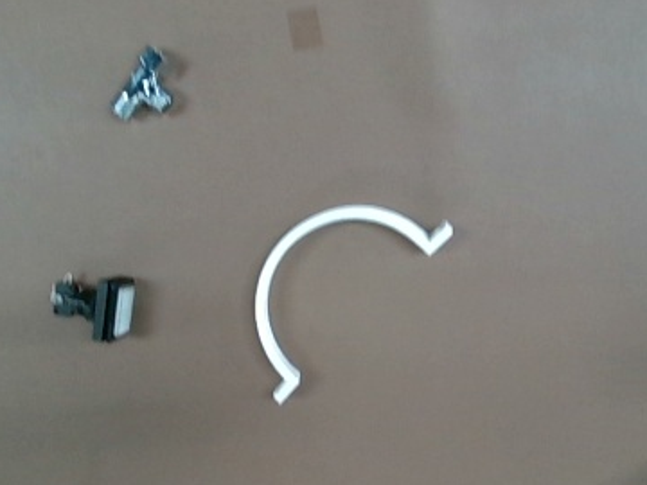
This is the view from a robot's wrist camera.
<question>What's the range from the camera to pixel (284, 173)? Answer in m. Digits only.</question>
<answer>0.564</answer>
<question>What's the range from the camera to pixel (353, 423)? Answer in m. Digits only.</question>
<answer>0.585</answer>
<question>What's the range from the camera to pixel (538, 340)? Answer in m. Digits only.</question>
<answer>0.571</answer>
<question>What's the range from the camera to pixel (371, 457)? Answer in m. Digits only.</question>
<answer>0.587</answer>
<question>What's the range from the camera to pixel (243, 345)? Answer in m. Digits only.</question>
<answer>0.581</answer>
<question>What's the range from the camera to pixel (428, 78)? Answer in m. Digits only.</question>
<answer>0.552</answer>
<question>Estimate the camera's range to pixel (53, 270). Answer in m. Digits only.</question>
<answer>0.580</answer>
